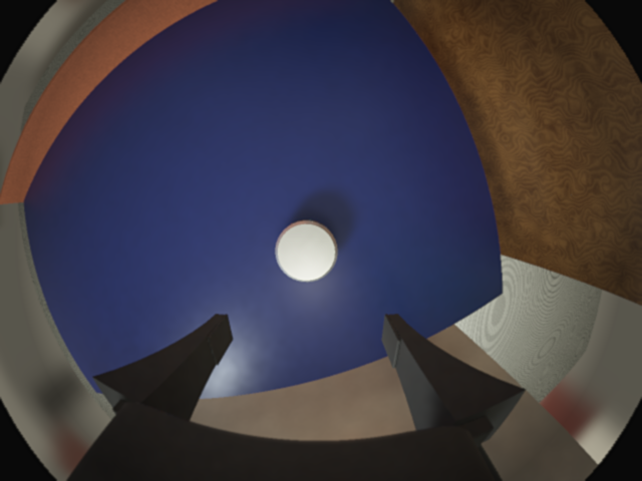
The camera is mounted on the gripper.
Between the spot at pixel column 461, row 87 and the spot at pixel column 200, row 54, the object deeper in the scene is the spot at pixel column 461, row 87.
The can at column 306, row 251 is at a depth of 0.296 meters.
The z-distance from the camera to the spot at pixel column 412, row 149 is 0.312 meters.
In this photo, of the spot at pixel column 511, row 266 and the spot at pixel column 460, row 289, the one closer to the camera is the spot at pixel column 460, row 289.
Going straight from the spot at pixel column 412, row 149 to the can at column 306, row 251 covers 0.229 meters.
The distance from the spot at pixel column 511, row 266 to the spot at pixel column 190, row 50 is 2.172 meters.
